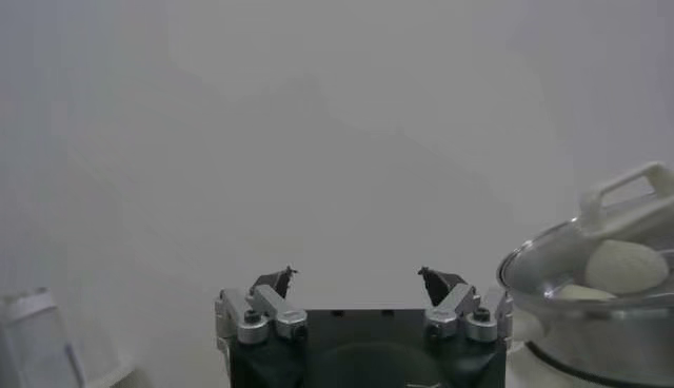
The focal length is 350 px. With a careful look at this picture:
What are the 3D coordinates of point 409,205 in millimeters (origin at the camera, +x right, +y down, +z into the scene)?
(130, 18, 640)

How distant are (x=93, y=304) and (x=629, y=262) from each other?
0.925 m

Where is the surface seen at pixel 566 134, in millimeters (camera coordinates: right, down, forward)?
(402, -108, 608)

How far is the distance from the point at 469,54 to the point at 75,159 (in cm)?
81.4

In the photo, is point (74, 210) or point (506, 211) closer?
point (506, 211)

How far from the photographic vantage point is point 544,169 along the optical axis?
612 mm

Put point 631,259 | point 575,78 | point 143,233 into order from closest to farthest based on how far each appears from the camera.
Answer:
point 631,259
point 575,78
point 143,233

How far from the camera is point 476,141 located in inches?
24.47

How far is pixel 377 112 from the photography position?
2.102 feet

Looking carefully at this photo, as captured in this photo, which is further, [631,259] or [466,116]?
[466,116]

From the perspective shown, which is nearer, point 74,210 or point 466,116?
point 466,116

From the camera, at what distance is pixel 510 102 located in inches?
24.19

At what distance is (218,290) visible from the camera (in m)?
0.695

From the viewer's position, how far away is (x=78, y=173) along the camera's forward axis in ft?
2.366

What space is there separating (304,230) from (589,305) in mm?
485

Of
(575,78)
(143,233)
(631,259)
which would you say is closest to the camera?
(631,259)

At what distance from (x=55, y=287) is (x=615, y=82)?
117.4 centimetres

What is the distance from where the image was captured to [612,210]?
1.459 ft

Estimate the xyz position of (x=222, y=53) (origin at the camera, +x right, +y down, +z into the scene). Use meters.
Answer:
(-0.227, -0.277, 0.674)

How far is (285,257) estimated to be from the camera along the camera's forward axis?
0.674 metres

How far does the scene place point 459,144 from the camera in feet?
2.050

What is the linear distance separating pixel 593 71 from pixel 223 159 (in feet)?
2.286

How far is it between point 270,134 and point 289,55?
0.504ft
